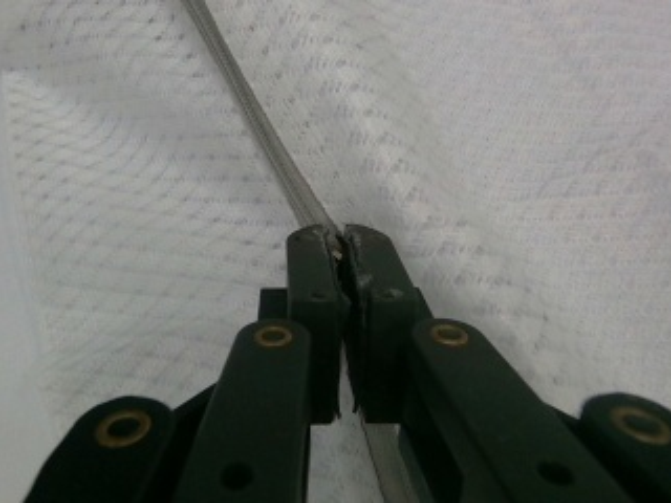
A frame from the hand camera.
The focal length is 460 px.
1. Who is nearer to the camera, point (26, 34) or the zipper at (256, 116)?
The zipper at (256, 116)
2. Could you estimate how far point (487, 68) is from the camera? Measure in m.
0.140 meters
3. What's the distance from my viewpoint to point (70, 66)? Measure in m.
0.148 meters
4. Depth of point (133, 76) minus depth of point (648, 325)? Measure in m.
0.030 meters
5. Find the distance between point (653, 283) and the camera. Measure in m.
0.116 meters
